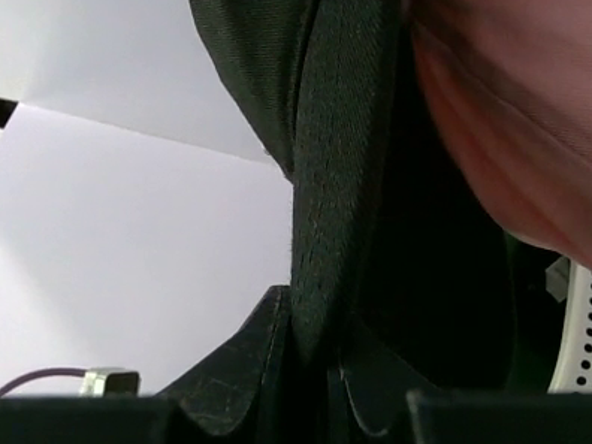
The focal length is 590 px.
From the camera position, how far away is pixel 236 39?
0.133 meters

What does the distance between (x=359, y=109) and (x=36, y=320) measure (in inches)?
37.82

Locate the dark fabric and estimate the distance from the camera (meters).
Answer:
(326, 85), 0.107 meters

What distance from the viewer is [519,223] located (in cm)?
18.7

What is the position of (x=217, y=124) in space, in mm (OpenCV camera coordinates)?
(-133, -166, 1006)

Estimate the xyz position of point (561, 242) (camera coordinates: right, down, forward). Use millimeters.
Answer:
(82, 6, 180)

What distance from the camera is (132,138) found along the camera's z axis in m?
1.108

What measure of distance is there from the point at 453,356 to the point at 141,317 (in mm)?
836

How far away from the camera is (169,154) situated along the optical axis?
1.097m

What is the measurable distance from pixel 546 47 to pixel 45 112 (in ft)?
3.699

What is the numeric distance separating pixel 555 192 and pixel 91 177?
1.004 metres

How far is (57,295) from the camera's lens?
0.964m

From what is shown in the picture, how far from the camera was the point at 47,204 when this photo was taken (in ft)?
3.402

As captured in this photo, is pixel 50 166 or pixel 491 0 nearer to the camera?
pixel 491 0

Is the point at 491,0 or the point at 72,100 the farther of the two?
the point at 72,100

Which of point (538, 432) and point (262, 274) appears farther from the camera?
point (262, 274)

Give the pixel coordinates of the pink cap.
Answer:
(582, 85)

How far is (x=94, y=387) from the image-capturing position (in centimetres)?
47.1

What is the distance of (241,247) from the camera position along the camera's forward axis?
102.1 cm
